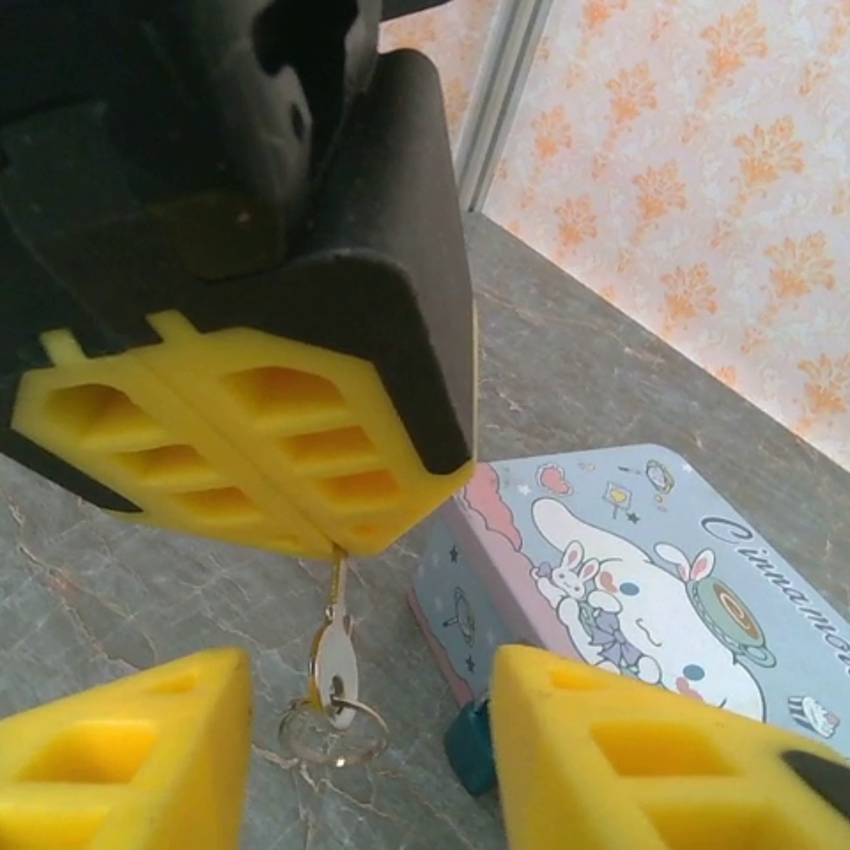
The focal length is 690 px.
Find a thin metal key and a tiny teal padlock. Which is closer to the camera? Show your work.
Thin metal key: at (332, 654), depth ≈ 9.4 cm
Tiny teal padlock: at (468, 751), depth ≈ 25.3 cm
Compare the depths: 9.4 < 25.3
Closer: thin metal key
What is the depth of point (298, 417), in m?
0.071
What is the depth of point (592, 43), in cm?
64.7
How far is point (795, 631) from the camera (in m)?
0.251
